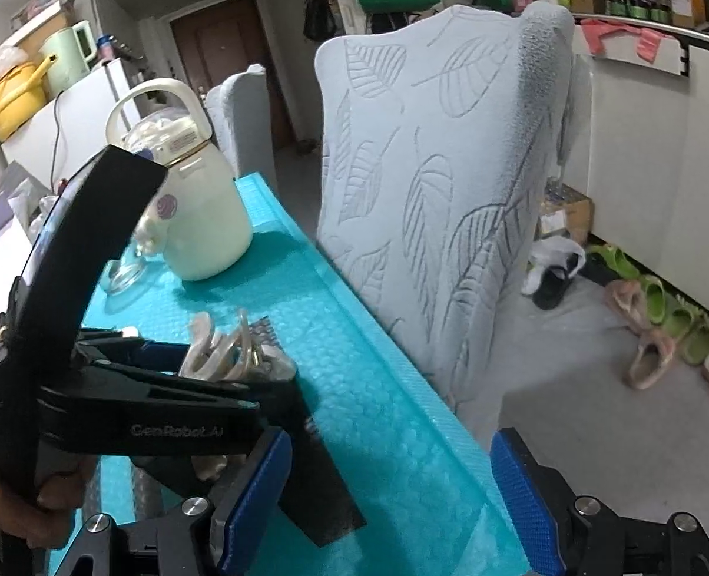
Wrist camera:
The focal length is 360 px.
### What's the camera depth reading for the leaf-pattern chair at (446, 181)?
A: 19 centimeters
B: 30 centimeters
B

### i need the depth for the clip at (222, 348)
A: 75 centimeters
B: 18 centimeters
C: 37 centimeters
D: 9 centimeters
B

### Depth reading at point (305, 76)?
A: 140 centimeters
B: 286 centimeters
B

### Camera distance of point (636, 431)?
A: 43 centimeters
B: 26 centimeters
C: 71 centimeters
C

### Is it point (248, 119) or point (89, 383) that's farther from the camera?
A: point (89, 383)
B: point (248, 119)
B

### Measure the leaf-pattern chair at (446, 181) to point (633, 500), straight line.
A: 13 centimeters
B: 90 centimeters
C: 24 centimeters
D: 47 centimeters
B

